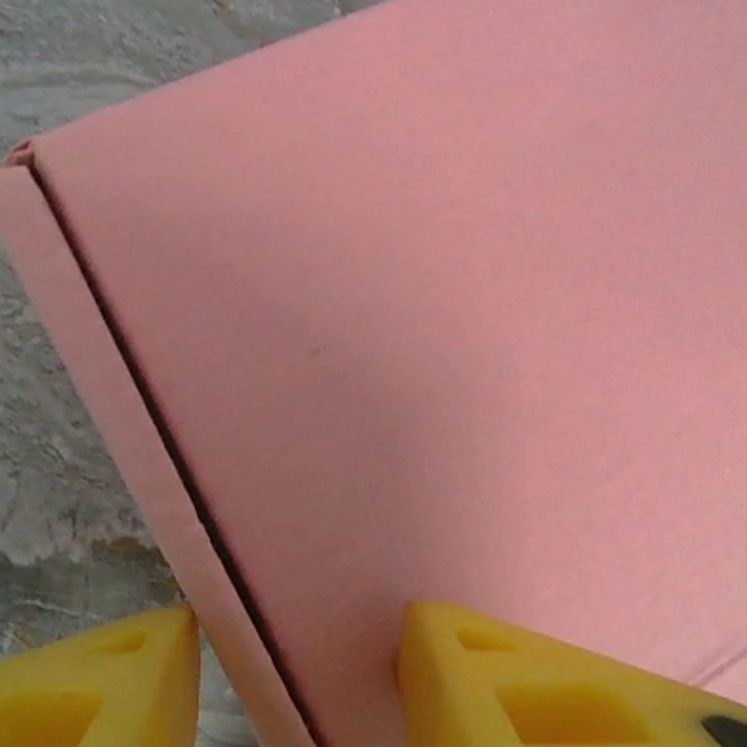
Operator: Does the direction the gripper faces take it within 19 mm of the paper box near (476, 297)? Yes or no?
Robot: no
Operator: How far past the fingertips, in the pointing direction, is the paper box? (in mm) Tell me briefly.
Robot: Looks like 32 mm.
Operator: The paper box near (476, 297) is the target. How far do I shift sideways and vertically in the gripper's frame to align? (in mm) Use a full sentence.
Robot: It's 25 mm right and 34 mm up in the gripper's frame.
